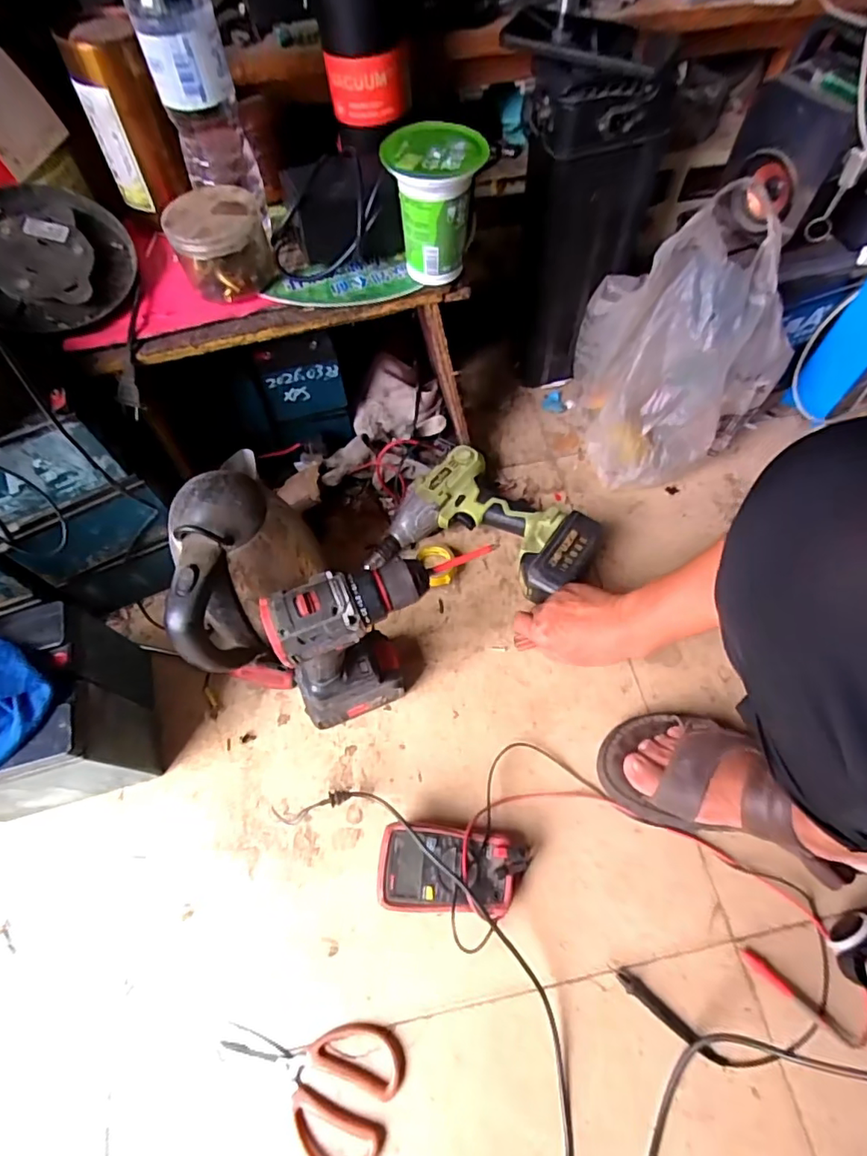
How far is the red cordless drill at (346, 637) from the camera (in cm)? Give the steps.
Opposite edges: (268, 640), (429, 575)
Real span ≈ 17.3 cm
Span in pixels = √((429 - 268)² + (640 - 575)²) = 174 px
Focal length ≈ 550 px
Distance from the camera = focal length × real span / span in pixels = 550 × 17.3 / 174 = 54.7 cm
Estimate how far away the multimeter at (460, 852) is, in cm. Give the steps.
Opposite edges: (379, 860), (527, 870)
Real span ≈ 14.7 cm
Span in pixels = √((527 - 379)² + (870 - 860)²) = 148 px
Distance from the camera = focal length × real span / span in pixels = 550 × 14.7 / 148 = 54.6 cm
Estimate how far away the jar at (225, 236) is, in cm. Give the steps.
Opposite edges: (202, 187), (236, 300)
Real span ≈ 11.0 cm
Span in pixels = √((236 - 202)² + (300 - 187)²) = 118 px
Distance from the camera = focal length × real span / span in pixels = 550 × 11.0 / 118 = 51.3 cm
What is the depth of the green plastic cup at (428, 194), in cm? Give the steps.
Opposite edges: (413, 124), (451, 283)
Real span ≈ 14.8 cm
Span in pixels = √((451 - 413)² + (283 - 124)²) = 163 px
Distance from the camera = focal length × real span / span in pixels = 550 × 14.8 / 163 = 49.9 cm
